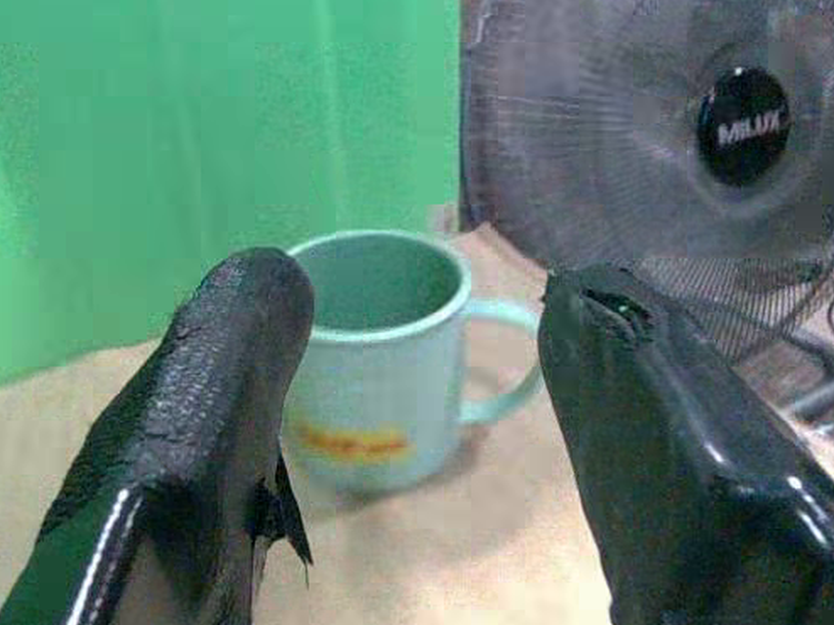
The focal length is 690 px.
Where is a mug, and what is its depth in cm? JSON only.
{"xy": [375, 413], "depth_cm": 25.1}
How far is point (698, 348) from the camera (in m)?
0.071
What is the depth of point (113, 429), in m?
0.064
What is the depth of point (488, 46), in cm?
51.5
